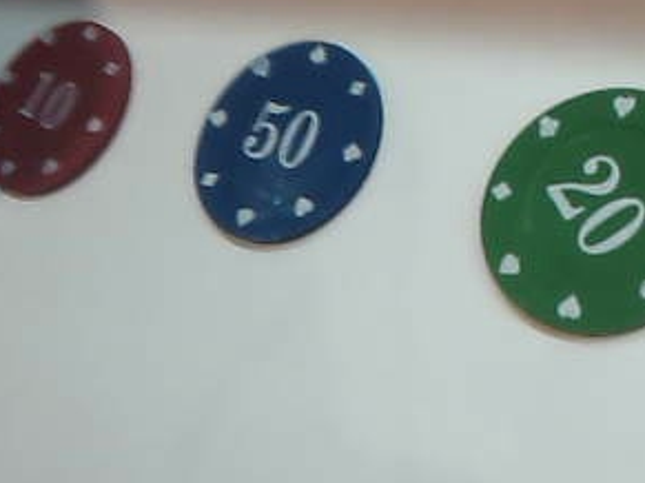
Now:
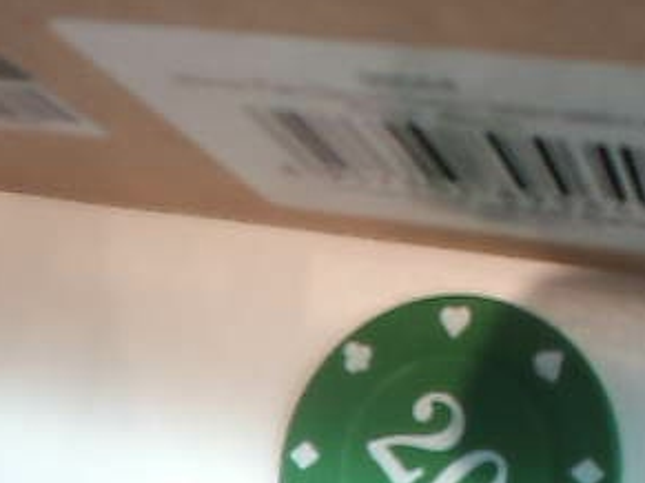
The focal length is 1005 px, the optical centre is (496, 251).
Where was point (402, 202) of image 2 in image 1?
out of view
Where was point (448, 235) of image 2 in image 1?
out of view
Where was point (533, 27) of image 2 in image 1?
out of view
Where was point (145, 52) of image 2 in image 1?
out of view
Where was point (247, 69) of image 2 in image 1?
out of view
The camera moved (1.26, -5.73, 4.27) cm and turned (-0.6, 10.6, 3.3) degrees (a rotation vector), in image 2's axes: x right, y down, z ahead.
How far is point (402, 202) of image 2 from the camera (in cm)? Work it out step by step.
In image 1: out of view, so can't triangulate
Estimated depth ≈ 10.3 cm
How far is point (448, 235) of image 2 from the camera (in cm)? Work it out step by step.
In image 1: out of view, so can't triangulate
Estimated depth ≈ 11.2 cm
